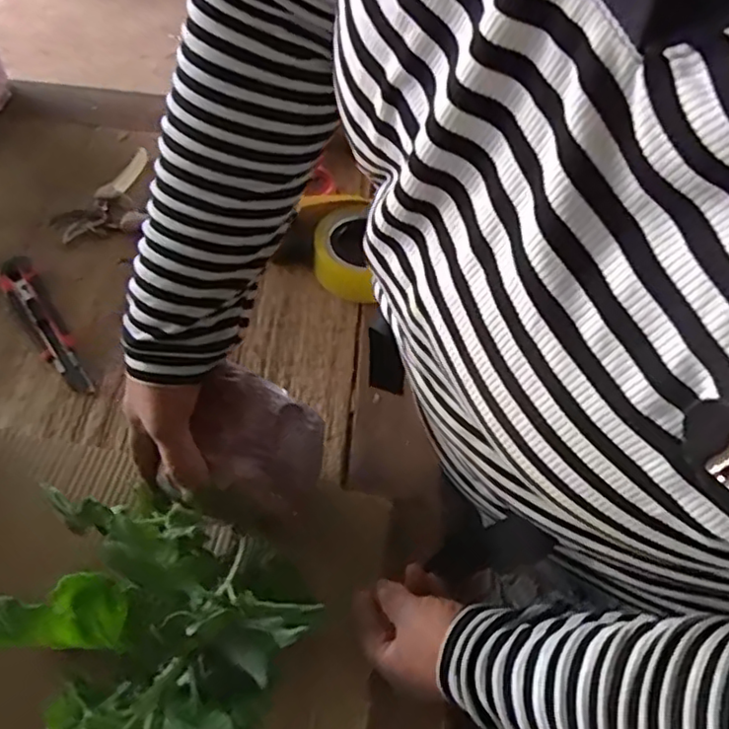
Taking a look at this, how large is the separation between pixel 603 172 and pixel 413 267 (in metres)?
0.087

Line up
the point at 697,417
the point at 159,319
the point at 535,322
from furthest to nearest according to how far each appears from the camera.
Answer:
the point at 159,319 → the point at 535,322 → the point at 697,417

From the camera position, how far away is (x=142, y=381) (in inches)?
16.12

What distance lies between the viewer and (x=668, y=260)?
0.155 metres

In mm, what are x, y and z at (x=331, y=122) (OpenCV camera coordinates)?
(-19, -139, 364)

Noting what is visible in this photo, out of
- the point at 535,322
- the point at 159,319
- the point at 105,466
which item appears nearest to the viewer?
the point at 535,322

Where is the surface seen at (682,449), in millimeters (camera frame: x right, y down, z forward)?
(80, 21, 165)

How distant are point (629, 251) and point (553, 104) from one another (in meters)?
0.043

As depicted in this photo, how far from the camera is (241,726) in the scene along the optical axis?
1.338ft

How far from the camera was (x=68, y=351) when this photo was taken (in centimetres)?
61.4

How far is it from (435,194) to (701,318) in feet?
0.301

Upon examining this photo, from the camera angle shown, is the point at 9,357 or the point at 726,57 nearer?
the point at 726,57

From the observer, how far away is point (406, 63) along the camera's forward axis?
0.206 metres

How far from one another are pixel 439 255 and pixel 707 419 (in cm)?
9.8

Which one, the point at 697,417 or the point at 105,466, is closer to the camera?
the point at 697,417

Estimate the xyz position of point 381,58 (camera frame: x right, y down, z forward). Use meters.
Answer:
(0.006, -0.105, 0.215)

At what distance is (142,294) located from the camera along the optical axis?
15.46 inches

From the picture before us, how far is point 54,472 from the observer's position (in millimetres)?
563

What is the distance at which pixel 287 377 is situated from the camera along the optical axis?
64.5cm

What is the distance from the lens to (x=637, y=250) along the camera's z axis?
0.522 feet

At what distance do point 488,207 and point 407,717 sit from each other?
417 mm

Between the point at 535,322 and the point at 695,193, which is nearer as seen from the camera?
the point at 695,193
